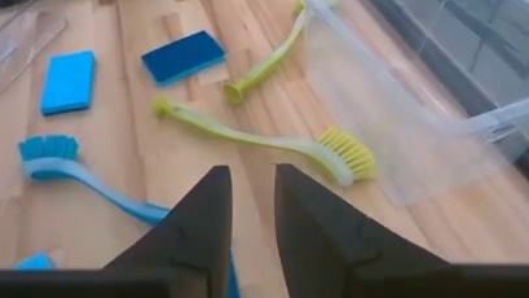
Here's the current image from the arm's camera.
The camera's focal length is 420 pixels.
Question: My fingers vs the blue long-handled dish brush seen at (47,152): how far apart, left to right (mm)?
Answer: left 200

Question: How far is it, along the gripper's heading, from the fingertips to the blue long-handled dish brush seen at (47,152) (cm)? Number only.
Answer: 32.9

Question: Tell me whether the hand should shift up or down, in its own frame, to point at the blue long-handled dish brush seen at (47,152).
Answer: down

